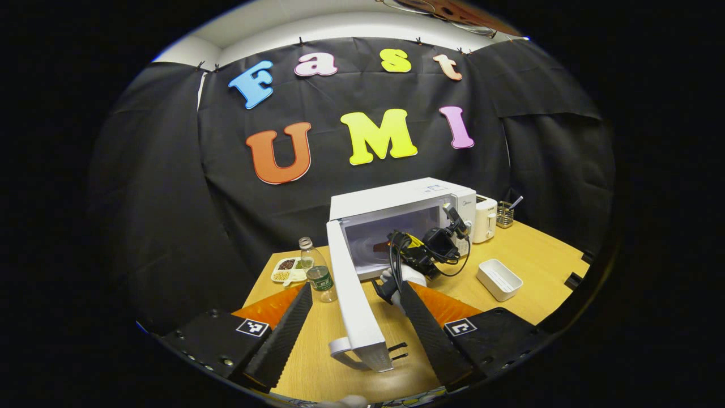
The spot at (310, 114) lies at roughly 696 millimetres from the camera.
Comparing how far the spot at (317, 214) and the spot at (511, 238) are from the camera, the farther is the spot at (317, 214).
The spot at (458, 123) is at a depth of 782 millimetres.
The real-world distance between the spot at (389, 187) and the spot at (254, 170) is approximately 577 millimetres.
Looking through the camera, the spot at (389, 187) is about 612 millimetres away.
